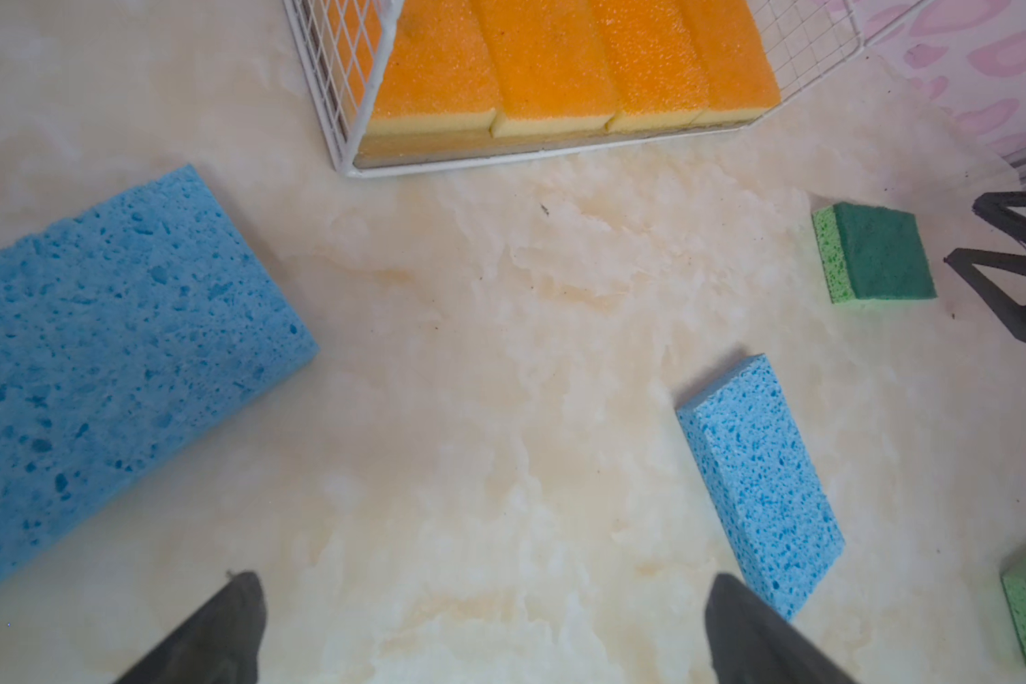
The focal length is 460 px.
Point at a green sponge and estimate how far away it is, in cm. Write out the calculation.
Location: (873, 251)
Opposite edges: (862, 206), (883, 299)
Apparent size = sqrt((883 - 862)^2 + (299 - 206)^2) = 95 px
Physical size ≈ 6.8 cm
Depth = focal length * physical size / apparent size = 460 * 6.8 / 95 = 32.9 cm
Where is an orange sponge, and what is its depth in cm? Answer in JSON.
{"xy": [659, 75], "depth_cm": 25.6}
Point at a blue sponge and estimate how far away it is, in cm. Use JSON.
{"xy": [37, 374], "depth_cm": 13.4}
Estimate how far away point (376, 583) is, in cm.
17.6
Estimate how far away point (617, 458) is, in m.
0.23
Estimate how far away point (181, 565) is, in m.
0.15
